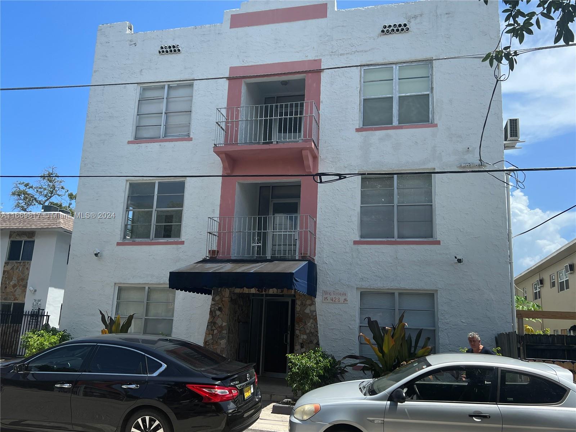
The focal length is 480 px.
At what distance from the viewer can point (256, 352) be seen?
44.6 ft

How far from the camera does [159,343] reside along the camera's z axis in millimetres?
7098

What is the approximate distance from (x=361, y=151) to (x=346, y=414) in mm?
7957

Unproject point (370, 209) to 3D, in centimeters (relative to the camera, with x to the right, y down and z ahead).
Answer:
(211, -16, 1238)

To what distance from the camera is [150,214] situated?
1388 centimetres

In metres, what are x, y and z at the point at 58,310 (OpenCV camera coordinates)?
(-9.13, 3.76, 19.28)

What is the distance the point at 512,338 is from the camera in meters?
10.1

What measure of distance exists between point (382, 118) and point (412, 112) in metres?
0.79

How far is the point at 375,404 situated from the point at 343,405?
383 millimetres

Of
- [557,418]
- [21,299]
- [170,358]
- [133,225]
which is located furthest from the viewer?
[21,299]

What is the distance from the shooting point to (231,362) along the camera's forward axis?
298 inches

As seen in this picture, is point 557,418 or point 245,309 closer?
point 557,418

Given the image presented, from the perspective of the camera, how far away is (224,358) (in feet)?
25.2

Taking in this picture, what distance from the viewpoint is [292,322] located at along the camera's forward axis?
1345 centimetres

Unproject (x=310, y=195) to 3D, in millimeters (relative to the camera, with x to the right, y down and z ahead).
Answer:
(580, -542, 12695)

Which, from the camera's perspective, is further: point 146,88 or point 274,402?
point 146,88

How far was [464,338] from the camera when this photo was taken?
11.0 metres

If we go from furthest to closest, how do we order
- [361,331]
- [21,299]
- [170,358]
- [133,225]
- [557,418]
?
[21,299]
[133,225]
[361,331]
[170,358]
[557,418]

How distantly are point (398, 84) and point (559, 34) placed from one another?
586cm

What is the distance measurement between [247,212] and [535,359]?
26.1 feet

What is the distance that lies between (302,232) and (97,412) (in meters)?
6.95

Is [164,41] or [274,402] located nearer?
[274,402]

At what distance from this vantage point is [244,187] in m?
13.7
